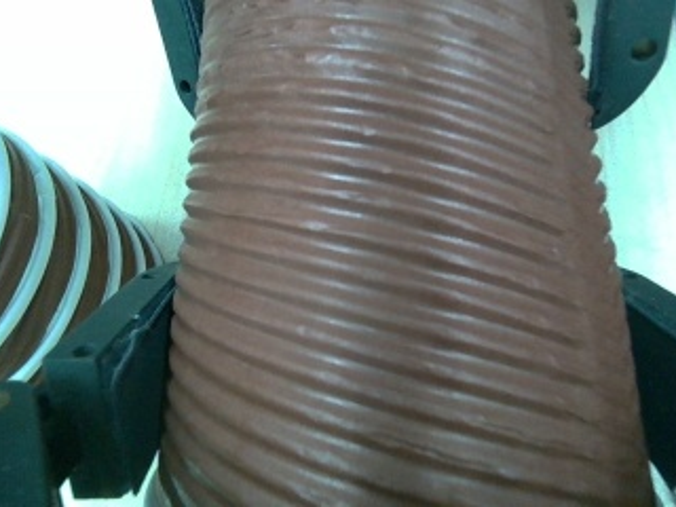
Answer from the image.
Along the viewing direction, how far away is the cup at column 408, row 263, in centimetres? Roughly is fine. Approximately 5cm.
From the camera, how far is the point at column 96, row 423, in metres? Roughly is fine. About 0.06m from the camera.
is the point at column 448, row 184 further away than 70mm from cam Nope
